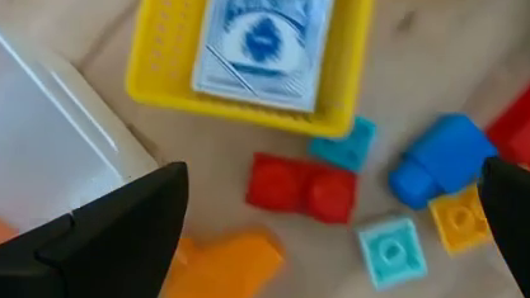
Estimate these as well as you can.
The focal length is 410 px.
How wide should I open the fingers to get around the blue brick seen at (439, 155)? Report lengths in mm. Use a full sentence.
To fit around the blue brick seen at (439, 155), the fingers should spread 38 mm.
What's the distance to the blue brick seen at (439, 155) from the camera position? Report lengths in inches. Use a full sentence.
From where the picture was taken, the blue brick seen at (439, 155) is about 9.2 in away.
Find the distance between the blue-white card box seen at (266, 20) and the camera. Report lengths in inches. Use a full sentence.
The camera is separated from the blue-white card box seen at (266, 20) by 8.8 in.
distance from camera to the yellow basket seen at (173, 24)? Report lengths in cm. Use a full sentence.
Along the camera's viewing axis, the yellow basket seen at (173, 24) is 22.5 cm out.
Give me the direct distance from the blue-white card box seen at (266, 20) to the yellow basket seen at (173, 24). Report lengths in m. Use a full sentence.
The direct distance between the blue-white card box seen at (266, 20) and the yellow basket seen at (173, 24) works out to 0.051 m.
